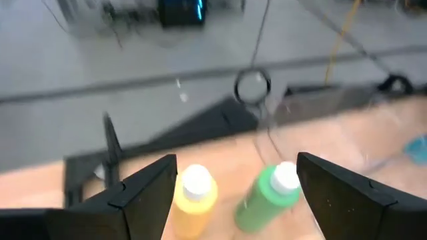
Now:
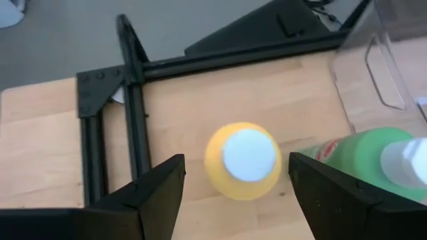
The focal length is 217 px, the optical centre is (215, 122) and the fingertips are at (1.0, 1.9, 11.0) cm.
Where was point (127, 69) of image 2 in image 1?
[108, 151]
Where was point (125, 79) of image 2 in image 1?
[105, 158]
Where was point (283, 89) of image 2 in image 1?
[225, 160]
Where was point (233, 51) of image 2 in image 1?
[187, 135]
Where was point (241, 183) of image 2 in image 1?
[194, 196]
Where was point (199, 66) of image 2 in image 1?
[163, 146]
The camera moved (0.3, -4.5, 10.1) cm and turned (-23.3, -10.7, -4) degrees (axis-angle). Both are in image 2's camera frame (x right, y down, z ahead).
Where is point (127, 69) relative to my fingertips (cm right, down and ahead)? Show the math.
In image 1: (108, 151)
Lens distortion: small
Without the rotation = (108, 151) rotated by (23.3, 10.7, 4) degrees = (154, 56)
Parallax in x = 154 - 127 = 27 px
Pixels from centre = 154 - 215 = -61 px
Depth = (focal length · move right - pixels from centre · move ahead) / parallax = (217 · 0.3 - (-61) · 10.1) / 27 = (65.1 - (-616.1)) / 27 = 681.2 / 27 = 25.2 cm
Right of the camera = (x - centre x) · depth / focal length = (127 - 215) · 25.2 / 217 = -10.2 cm
Down from the camera = (y - centre y) · depth / focal length = (69 - 122) · 25.2 / 217 = -6.2 cm
From the fingertips = (right, down, depth) - fingertips = (-10.2, -6.2, 25.2) - (1.0, 1.9, 11.0) = (-11.2, -8.1, 14.2) cm
If I closed now, would that point be between the fingertips? no
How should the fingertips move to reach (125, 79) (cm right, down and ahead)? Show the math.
In image 1: (105, 158)
Lens distortion: small
Without the rotation = (105, 158) rotated by (23.3, 10.7, 4) degrees = (152, 63)
Parallax in x = 152 - 125 = 27 px
Pixels from centre = 152 - 215 = -63 px
Depth = (focal length · move right - pixels from centre · move ahead) / parallax = (217 · 0.3 - (-63) · 10.1) / 27 = (65.1 - (-636.3)) / 27 = 701.4 / 27 = 26.0 cm
Right of the camera = (x - centre x) · depth / focal length = (125 - 215) · 26.0 / 217 = -10.8 cm
Down from the camera = (y - centre y) · depth / focal length = (79 - 122) · 26.0 / 217 = -5.2 cm
From the fingertips = (right, down, depth) - fingertips = (-10.8, -5.2, 26.0) - (1.0, 1.9, 11.0) = (-11.8, -7.1, 15.0) cm
If I closed now, would that point be between the fingertips? no
